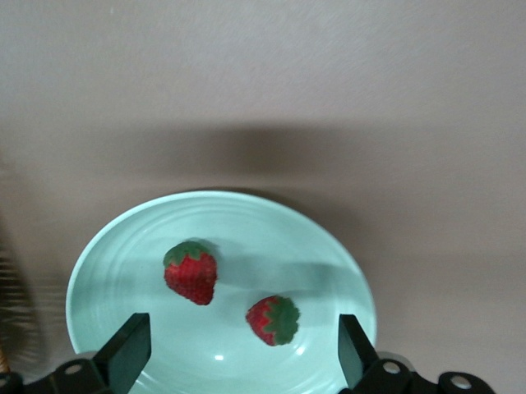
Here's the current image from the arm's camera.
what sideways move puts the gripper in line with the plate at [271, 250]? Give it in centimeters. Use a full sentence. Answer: I need to move sideways to line up with the plate at [271, 250], and the move is 1.4 cm right.
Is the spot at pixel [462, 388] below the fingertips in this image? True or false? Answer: True.
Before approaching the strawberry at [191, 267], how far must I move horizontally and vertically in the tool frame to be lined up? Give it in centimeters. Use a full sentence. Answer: To line the gripper up with the strawberry at [191, 267] in its own frame, it should move 3.3 cm left and 2.2 cm up.
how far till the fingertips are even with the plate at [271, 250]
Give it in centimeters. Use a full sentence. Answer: For the fingertips to be even with the plate at [271, 250], the arm must advance 4.5 cm.
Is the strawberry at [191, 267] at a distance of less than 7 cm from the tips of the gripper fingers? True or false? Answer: true
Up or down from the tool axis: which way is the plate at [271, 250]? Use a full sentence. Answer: For pointing at the plate at [271, 250], the required vertical shift in gripper coordinates is up.
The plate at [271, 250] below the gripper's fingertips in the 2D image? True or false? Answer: False.
